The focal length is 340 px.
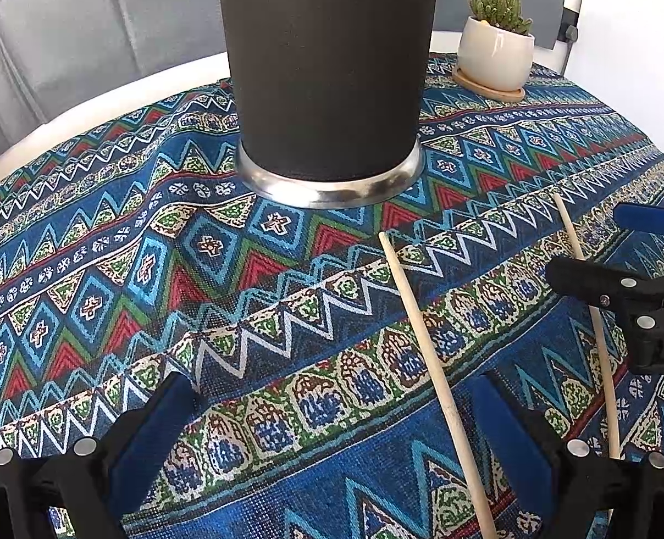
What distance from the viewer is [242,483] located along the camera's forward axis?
0.301 feet

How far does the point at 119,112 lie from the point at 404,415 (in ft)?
1.45

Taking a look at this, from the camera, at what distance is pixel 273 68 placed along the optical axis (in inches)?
4.93

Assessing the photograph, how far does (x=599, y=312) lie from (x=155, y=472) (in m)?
0.20

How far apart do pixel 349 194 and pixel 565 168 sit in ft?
0.59

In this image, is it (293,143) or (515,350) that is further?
(293,143)

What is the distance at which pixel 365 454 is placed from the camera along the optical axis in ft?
0.33

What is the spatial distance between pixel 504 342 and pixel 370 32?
136 mm

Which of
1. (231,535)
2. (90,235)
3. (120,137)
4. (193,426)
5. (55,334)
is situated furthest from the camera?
(120,137)

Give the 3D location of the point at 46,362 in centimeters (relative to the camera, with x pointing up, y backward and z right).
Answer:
(-4.2, -11.3, -13.5)

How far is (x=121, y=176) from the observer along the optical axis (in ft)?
0.64

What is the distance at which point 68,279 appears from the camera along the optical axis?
5.61 inches

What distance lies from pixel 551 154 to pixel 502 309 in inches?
6.72

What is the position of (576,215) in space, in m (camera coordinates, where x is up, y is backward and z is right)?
(0.036, -0.174, 0.157)

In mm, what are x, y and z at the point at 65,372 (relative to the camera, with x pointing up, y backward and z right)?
(-44, -111, -119)

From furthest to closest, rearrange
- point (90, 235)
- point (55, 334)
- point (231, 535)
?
1. point (90, 235)
2. point (55, 334)
3. point (231, 535)

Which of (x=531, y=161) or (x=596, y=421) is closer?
(x=596, y=421)

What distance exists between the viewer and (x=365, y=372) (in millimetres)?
117

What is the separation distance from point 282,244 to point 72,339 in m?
0.11

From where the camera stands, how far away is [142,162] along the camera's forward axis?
0.21m

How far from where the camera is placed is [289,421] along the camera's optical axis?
10.6 centimetres

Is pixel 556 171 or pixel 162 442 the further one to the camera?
pixel 556 171

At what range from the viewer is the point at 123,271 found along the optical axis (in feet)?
0.48
